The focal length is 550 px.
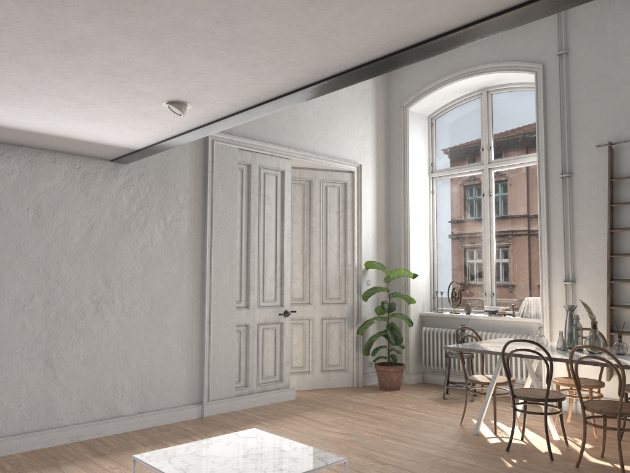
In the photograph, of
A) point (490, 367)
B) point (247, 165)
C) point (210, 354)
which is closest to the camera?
point (210, 354)

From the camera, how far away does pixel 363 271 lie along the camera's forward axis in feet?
23.9

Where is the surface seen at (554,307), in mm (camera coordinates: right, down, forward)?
(2607, 717, 5950)

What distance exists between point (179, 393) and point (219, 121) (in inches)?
114

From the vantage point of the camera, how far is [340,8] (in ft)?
7.19

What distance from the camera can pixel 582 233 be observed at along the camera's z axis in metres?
5.77

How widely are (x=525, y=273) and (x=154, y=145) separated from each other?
4690mm

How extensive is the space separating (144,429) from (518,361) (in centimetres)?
413

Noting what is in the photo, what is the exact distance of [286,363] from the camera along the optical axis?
632 cm

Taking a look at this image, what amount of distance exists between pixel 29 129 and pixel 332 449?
11.1ft

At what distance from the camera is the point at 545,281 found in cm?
603

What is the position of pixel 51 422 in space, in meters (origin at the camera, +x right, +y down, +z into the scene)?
(-2.19, 1.51, 4.54)

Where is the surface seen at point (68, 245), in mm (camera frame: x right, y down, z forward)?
(-2122, 36, 4699)

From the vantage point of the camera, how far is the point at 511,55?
647cm

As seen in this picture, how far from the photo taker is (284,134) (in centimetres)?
645

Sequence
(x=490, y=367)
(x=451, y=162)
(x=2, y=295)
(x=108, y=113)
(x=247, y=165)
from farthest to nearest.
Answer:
1. (x=451, y=162)
2. (x=490, y=367)
3. (x=247, y=165)
4. (x=2, y=295)
5. (x=108, y=113)

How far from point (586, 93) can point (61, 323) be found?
5658 millimetres

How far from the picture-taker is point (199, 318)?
5543mm

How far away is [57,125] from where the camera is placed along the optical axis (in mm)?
3876

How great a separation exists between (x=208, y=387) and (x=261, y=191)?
2208mm

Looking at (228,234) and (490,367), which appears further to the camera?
(490,367)

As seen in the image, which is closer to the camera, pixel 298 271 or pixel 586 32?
pixel 586 32

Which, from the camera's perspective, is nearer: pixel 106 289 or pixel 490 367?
pixel 106 289
